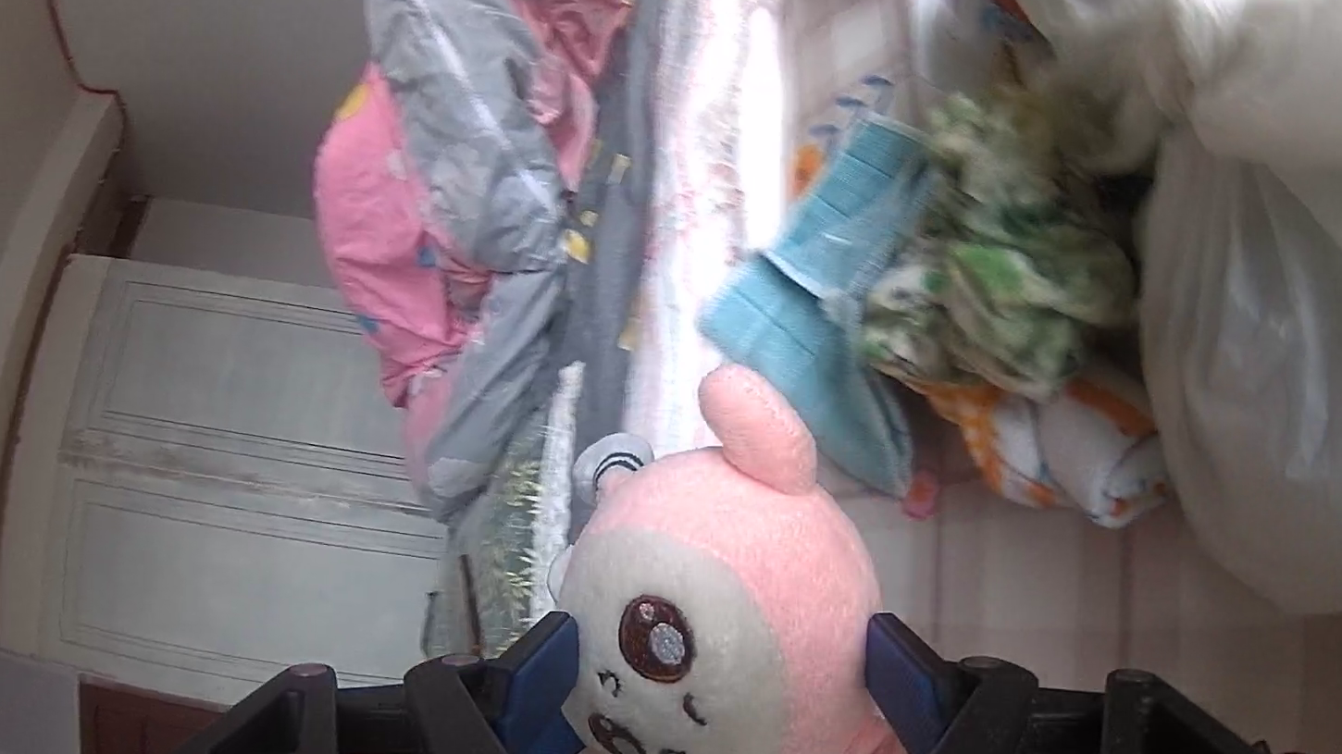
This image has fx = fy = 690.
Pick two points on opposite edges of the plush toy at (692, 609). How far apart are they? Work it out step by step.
Real size ≈ 5.8 cm
Opposite edges: (579, 632), (874, 572)
Size in pixels = sqrt((874 - 579)^2 + (632 - 572)^2) = 301 px
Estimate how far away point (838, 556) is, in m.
0.128
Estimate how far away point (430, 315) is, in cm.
116.2
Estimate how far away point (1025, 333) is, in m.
0.136
